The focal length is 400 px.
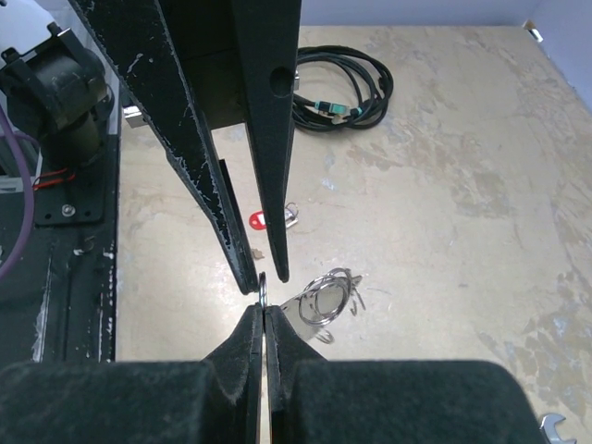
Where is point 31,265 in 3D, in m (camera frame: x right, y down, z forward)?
(-0.266, 0.044, 0.384)

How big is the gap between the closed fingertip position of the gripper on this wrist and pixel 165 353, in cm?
26.4

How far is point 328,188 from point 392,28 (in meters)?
0.38

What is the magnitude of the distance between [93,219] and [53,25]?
0.19 metres

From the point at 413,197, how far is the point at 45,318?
429mm

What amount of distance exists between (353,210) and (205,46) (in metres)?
0.38

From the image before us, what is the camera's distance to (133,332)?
0.37 m

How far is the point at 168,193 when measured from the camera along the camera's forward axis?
461mm

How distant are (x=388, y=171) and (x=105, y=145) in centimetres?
35.3

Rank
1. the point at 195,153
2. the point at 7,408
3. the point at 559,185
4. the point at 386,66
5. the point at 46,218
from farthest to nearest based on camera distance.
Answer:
the point at 386,66, the point at 559,185, the point at 46,218, the point at 195,153, the point at 7,408

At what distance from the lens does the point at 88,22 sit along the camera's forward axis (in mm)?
101

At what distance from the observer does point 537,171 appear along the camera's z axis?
57.1cm

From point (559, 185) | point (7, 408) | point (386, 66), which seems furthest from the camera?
point (386, 66)

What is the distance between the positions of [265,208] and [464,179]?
0.46m

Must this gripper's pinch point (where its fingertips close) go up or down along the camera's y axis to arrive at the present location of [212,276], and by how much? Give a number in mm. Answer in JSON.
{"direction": "down", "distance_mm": 29}

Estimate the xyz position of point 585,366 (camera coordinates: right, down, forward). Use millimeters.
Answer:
(298, 150, 429)

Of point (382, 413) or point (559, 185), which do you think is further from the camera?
point (559, 185)

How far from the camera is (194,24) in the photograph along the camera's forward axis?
0.12m

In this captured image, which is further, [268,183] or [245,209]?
[245,209]

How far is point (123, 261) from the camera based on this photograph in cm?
40.9

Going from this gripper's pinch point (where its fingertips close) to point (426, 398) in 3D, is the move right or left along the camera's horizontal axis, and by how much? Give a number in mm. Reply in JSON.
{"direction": "right", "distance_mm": 22}

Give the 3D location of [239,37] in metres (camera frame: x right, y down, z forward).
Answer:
(-0.016, -0.053, 0.114)

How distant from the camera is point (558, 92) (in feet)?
2.21

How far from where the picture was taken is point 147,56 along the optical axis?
0.11m

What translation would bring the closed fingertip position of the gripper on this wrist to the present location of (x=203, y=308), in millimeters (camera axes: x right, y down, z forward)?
(-81, 59, 249)

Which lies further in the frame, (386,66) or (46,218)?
(386,66)

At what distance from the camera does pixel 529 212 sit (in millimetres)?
529
